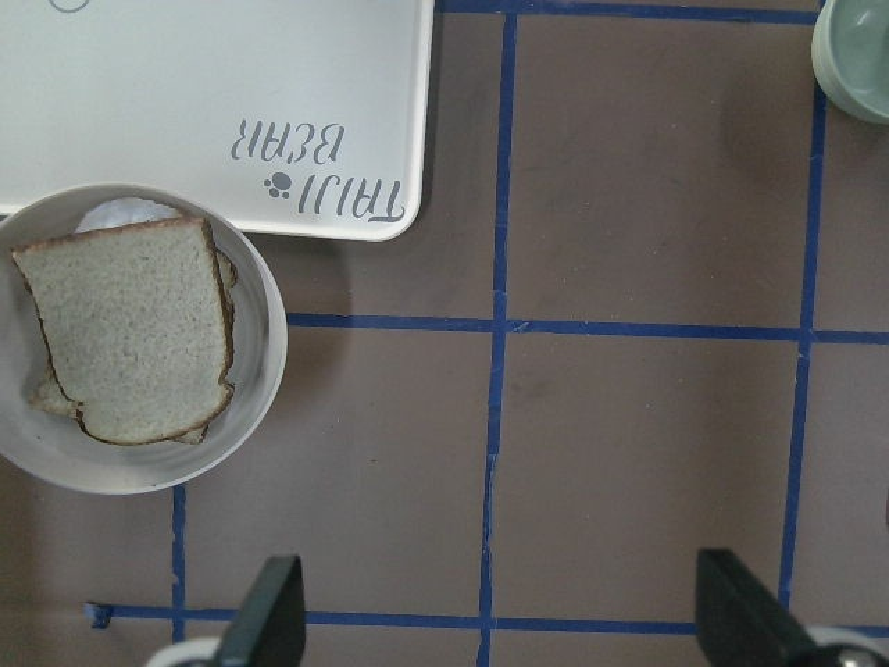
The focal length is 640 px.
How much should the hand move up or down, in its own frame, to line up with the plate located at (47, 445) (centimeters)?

3.9 centimetres down

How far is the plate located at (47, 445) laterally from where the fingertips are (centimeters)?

27.5 centimetres to the left

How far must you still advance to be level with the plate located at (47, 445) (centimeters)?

25.9 centimetres

